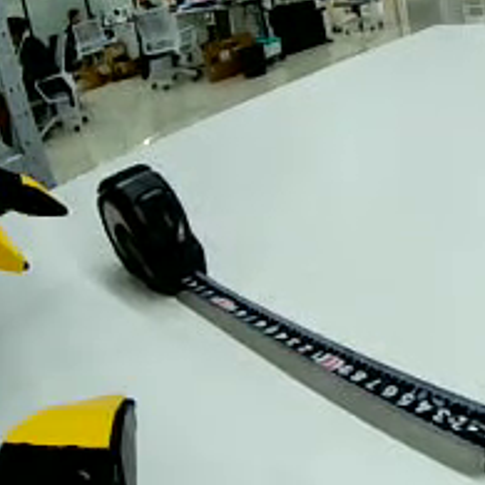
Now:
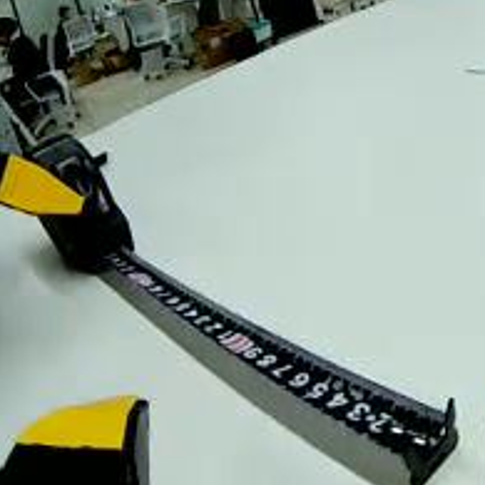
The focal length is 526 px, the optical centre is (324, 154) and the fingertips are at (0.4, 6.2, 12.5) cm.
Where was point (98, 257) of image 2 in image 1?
[175, 280]
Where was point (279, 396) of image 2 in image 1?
[374, 405]
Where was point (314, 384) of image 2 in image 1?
[402, 394]
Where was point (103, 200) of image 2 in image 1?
[182, 229]
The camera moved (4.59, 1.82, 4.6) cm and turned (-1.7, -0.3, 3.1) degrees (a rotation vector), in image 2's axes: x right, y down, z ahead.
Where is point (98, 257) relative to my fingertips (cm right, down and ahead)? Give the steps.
Match in image 1: (175, 280)
Lens distortion: too large to triangulate
Estimated depth ≈ 31.1 cm
Right of the camera ≈ -14.5 cm
Down from the camera ≈ 6.6 cm
Offset = (right, down, depth) - fingertips = (-14.5, 6.6, 31.1) - (0.4, 6.2, 12.5) = (-14.9, 0.4, 18.6) cm
Is that point where the fingertips would close? no
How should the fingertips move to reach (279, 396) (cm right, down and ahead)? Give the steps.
Match in image 1: (374, 405)
Lens distortion: too large to triangulate
Estimated depth ≈ 18.0 cm
Right of the camera ≈ -1.7 cm
Down from the camera ≈ 9.0 cm
Offset = (right, down, depth) - fingertips = (-1.7, 9.0, 18.0) - (0.4, 6.2, 12.5) = (-2.1, 2.8, 5.5) cm
Is that point where the fingertips would close? no
